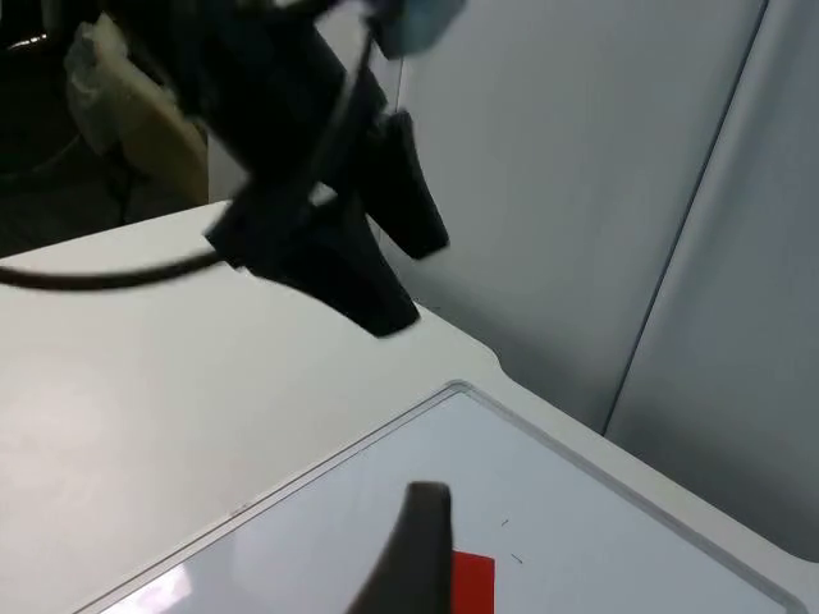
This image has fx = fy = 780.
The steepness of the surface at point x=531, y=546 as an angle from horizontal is 1 deg.
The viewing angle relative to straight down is 58 deg.
